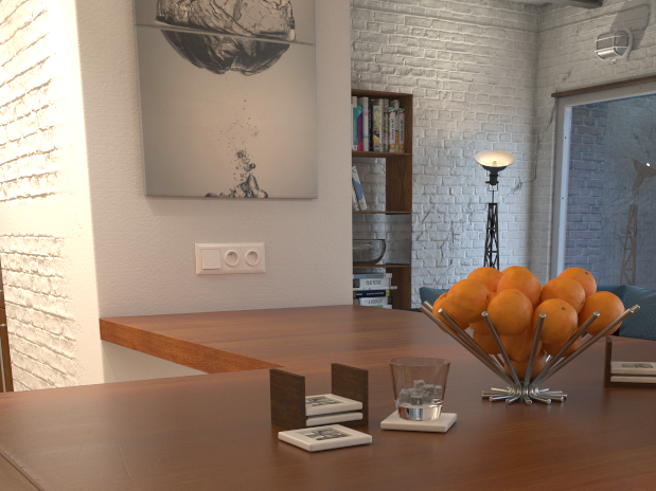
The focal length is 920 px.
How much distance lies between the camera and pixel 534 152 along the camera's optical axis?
847cm

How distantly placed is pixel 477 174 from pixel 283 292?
16.2ft

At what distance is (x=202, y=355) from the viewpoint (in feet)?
7.82

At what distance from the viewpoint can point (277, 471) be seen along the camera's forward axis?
1085 mm

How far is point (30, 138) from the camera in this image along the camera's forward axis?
377cm

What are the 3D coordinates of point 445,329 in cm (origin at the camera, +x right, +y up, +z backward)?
(20, -14, -155)

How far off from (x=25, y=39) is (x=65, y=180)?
631 millimetres

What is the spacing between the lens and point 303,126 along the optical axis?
3.52m

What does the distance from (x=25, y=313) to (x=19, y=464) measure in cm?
309

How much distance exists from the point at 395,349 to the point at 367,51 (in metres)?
5.64

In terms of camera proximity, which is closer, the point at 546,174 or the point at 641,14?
the point at 641,14

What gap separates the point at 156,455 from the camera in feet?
3.86

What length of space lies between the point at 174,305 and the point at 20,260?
3.66 ft

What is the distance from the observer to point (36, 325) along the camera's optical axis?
12.9ft

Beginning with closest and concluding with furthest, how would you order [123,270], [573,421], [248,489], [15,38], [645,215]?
[248,489]
[573,421]
[123,270]
[15,38]
[645,215]

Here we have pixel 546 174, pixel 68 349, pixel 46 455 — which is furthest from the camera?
pixel 546 174

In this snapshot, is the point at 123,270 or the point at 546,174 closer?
the point at 123,270

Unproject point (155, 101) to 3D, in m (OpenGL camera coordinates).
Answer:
(-0.56, 0.45, -3.24)

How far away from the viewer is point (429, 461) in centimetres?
112

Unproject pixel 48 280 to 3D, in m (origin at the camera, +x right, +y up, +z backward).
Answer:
(-1.09, -0.14, -3.70)

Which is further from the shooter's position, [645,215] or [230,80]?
[645,215]

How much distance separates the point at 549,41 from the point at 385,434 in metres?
7.53

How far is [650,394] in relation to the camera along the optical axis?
1.58 m
